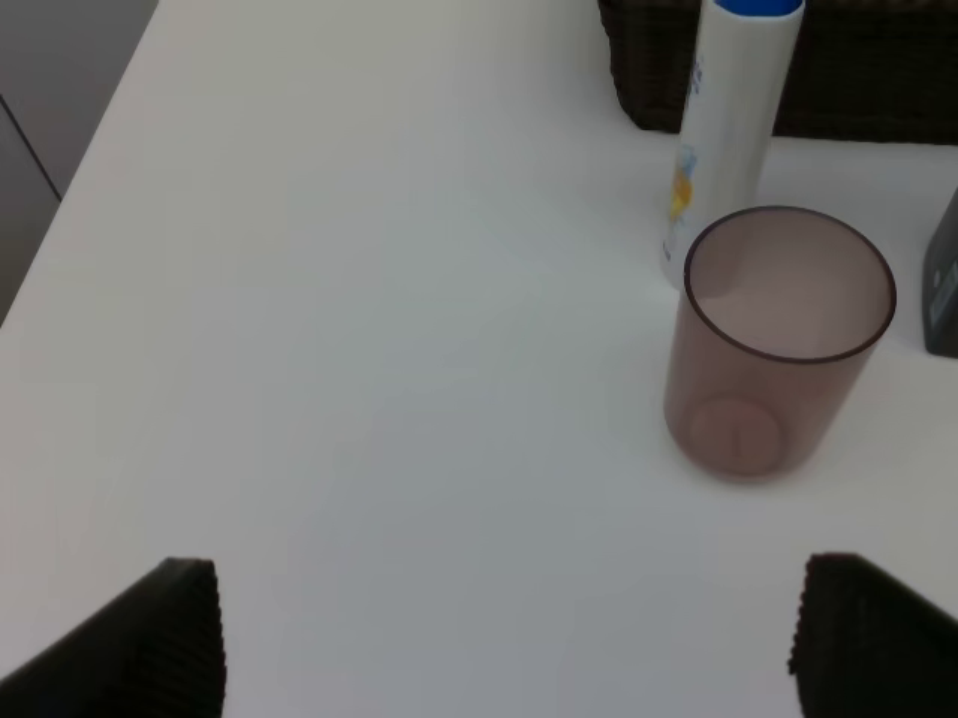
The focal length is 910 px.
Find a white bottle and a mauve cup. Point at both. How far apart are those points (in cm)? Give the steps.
White bottle: at (746, 36), depth ≈ 35.0 cm
Mauve cup: at (786, 307), depth ≈ 36.9 cm
Gap across the image ≈ 10.5 cm
Depth gap = 36.9 − 35.0 = 1.9 cm
Total distance = √(gap across the image² + depth gap²) = √(10.5² + 1.9²) = 10.7 cm
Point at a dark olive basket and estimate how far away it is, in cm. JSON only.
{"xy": [873, 75], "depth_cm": 45.9}
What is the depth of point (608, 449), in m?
0.391
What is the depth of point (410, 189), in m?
0.493
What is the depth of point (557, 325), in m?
0.433
